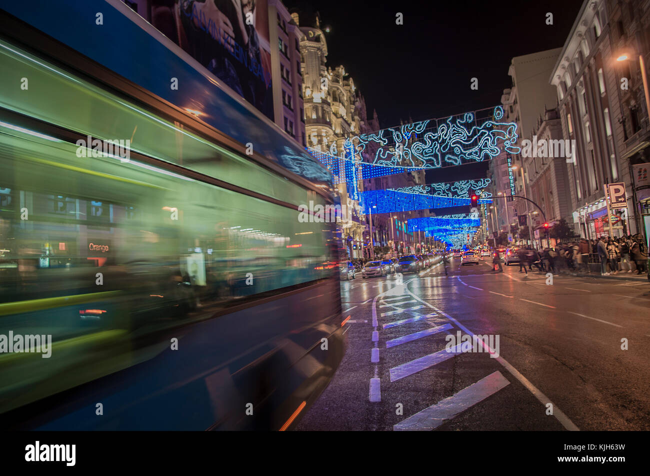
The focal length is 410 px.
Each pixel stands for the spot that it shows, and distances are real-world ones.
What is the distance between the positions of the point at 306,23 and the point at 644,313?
58844 mm

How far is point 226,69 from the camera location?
15.9 meters

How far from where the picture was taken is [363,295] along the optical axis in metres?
20.5

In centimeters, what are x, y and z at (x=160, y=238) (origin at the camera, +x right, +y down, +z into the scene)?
(-110, 0, 277)

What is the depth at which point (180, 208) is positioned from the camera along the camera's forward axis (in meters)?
3.02

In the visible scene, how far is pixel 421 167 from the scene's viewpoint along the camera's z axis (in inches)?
914

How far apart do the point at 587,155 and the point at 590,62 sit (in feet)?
26.3

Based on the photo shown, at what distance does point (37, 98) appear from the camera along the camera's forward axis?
2.07 metres

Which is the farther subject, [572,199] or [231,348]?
[572,199]

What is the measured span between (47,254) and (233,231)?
175 centimetres

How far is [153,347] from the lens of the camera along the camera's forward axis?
2.51m

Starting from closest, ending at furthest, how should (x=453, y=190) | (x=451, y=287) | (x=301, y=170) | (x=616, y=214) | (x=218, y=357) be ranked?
(x=218, y=357) < (x=301, y=170) < (x=451, y=287) < (x=616, y=214) < (x=453, y=190)

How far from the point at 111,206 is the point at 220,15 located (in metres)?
13.0

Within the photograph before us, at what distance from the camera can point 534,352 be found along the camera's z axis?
22.3 feet

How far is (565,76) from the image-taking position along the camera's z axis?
42.8 meters

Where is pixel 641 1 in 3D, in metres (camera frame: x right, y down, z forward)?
(18.22, -13.62, 23.86)

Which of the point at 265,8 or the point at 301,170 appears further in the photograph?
the point at 265,8

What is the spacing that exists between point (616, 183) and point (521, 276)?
25.1ft

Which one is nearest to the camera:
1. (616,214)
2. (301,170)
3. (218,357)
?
(218,357)

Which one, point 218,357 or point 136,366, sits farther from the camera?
point 218,357

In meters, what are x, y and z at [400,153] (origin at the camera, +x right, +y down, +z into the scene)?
(4.15, -4.63, 22.70)

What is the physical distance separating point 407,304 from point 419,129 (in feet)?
34.7

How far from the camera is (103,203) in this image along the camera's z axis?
2.37m
